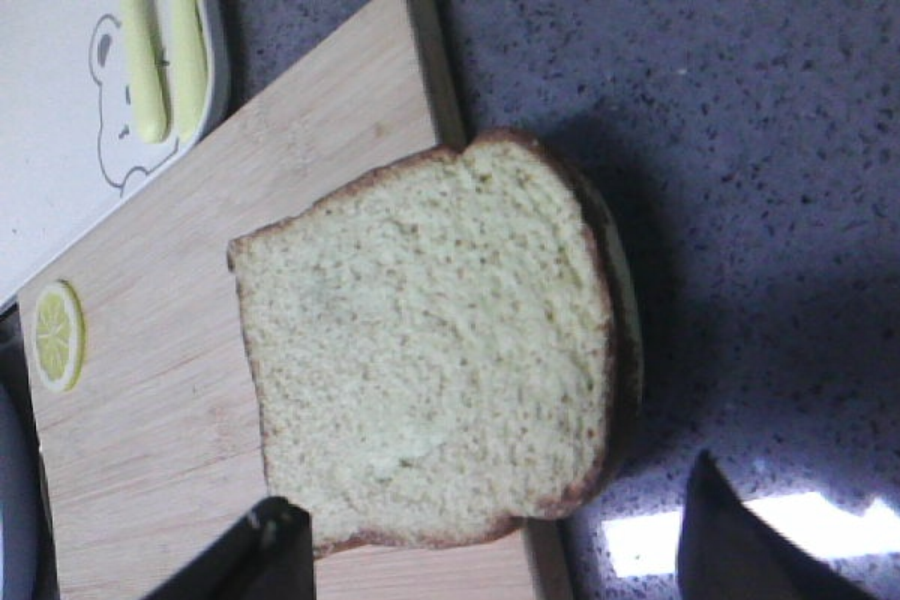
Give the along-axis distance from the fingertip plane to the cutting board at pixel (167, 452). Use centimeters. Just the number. 19.6
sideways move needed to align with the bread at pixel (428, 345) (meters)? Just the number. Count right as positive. -0.017
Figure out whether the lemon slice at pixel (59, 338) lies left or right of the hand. left
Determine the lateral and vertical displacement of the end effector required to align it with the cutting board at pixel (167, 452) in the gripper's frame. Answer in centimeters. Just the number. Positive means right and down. (-14.3, 9.2)
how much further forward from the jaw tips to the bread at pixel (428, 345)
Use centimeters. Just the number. 9.6
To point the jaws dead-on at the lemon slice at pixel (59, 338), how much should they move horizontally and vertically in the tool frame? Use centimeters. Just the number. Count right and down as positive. (-22.4, 6.4)
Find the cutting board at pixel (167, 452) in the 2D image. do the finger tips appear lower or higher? lower
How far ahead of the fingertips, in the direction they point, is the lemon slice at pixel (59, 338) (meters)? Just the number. 0.268
